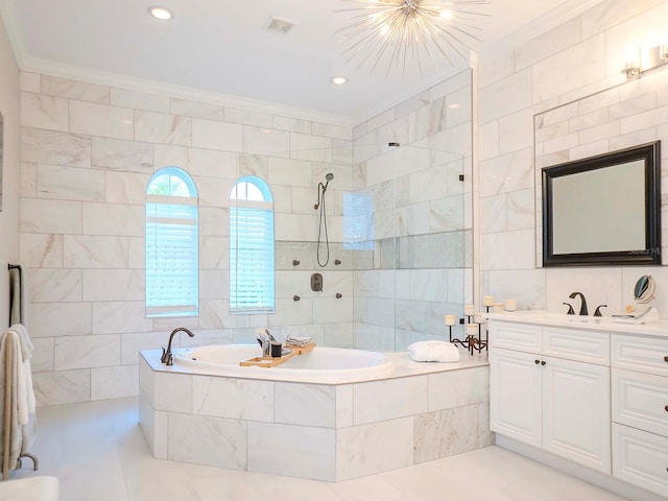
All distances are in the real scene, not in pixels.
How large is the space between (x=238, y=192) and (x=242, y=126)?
3.91 ft

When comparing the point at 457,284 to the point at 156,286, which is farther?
the point at 156,286

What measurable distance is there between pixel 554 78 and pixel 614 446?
2300 mm

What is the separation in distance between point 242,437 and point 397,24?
2451 mm

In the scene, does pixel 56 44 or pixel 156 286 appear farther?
pixel 156 286

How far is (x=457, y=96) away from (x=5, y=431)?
387 centimetres

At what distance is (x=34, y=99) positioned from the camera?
412 centimetres

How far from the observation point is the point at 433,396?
9.93 ft

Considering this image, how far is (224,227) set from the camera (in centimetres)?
486

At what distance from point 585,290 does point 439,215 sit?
4.03ft

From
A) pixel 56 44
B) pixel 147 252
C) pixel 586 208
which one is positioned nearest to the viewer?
pixel 586 208

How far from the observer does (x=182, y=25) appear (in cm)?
350

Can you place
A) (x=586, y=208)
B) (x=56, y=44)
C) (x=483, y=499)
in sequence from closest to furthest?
1. (x=483, y=499)
2. (x=586, y=208)
3. (x=56, y=44)

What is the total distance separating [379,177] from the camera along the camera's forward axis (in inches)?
156

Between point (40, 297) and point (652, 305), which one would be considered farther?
point (40, 297)

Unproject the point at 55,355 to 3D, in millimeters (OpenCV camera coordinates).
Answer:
(-2368, 893, 4141)

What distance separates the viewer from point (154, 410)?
300 centimetres

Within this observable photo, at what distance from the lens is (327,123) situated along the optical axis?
17.9 ft

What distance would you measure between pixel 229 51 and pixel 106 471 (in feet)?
10.2

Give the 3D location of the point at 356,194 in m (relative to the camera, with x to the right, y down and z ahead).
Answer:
(0.18, -0.46, 3.98)

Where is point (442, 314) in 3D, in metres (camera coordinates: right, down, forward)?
(0.85, 0.51, 3.84)

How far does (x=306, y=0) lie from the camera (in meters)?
3.16

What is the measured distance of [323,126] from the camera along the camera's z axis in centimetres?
543
